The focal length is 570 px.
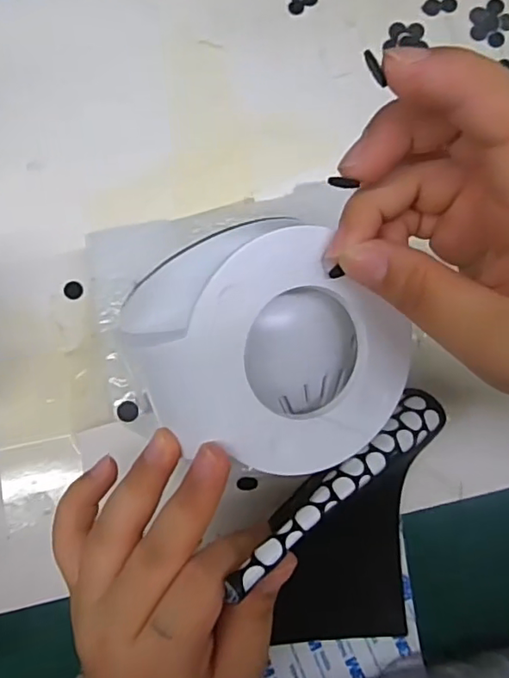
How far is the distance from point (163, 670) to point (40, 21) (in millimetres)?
349

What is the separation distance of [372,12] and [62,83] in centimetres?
18.9

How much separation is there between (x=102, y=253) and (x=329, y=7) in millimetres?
204

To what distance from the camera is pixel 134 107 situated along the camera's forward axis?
0.343 meters

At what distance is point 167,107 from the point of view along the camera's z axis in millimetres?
343

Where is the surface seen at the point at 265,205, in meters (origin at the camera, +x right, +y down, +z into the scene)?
(0.006, -0.068, 0.288)

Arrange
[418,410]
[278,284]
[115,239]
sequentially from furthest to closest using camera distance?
[115,239] > [418,410] > [278,284]

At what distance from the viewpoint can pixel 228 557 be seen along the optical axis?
0.196 m

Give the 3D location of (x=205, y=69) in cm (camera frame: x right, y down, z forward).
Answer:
(-2.9, -16.2, 34.3)

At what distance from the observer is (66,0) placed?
342mm

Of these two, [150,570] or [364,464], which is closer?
[150,570]

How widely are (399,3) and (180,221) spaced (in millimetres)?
194

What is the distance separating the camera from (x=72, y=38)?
0.342m

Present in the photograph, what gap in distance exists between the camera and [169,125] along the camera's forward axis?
0.343 meters

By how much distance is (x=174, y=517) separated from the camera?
189 millimetres

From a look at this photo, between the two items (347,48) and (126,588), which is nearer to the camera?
(126,588)

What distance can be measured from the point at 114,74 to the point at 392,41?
0.167m

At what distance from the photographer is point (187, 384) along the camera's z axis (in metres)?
0.196

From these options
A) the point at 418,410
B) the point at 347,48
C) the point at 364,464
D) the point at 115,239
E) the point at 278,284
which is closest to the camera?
the point at 278,284

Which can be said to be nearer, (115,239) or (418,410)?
(418,410)

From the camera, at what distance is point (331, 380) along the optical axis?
0.223m

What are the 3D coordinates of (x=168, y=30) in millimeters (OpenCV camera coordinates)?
(-51, -184, 342)
